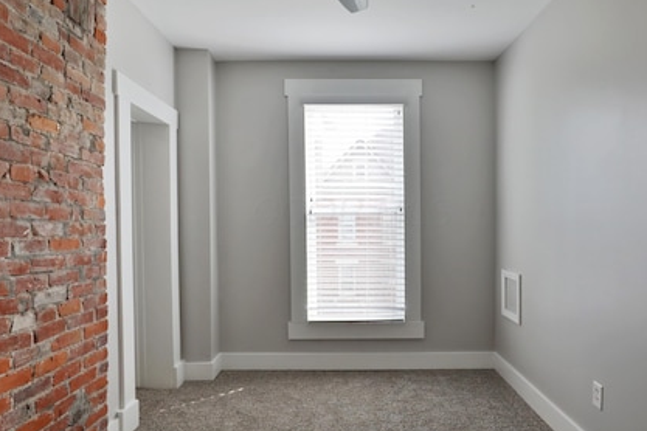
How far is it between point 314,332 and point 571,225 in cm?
222

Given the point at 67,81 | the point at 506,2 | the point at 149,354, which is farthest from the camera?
the point at 149,354

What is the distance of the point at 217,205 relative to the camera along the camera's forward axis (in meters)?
4.27

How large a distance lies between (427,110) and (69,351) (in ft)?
10.1

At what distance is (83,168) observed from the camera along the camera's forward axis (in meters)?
2.41

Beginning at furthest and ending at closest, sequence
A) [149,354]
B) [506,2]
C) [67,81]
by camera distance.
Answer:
1. [149,354]
2. [506,2]
3. [67,81]

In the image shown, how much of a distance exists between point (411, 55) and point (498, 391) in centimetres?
257

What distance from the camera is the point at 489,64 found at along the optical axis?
13.8 feet

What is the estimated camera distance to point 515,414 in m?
3.20

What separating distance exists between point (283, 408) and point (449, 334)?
1.54 meters

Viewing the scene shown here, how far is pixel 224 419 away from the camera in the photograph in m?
3.25

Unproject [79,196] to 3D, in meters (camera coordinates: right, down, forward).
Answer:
(-1.06, -0.09, 2.38)

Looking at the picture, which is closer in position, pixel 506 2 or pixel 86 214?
pixel 86 214

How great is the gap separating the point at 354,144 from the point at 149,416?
2.39 metres

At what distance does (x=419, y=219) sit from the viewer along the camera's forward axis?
419 centimetres

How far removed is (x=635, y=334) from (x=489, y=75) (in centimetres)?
262

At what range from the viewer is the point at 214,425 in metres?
3.16

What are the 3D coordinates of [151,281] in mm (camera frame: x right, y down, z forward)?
(-1201, 462, 3774)

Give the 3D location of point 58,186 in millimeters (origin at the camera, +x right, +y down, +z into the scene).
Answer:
(-1076, -117, 2209)

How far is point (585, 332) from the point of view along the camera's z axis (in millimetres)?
2596

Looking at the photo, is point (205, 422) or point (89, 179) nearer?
point (89, 179)

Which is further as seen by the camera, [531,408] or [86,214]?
[531,408]

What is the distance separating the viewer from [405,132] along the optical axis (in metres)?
4.18
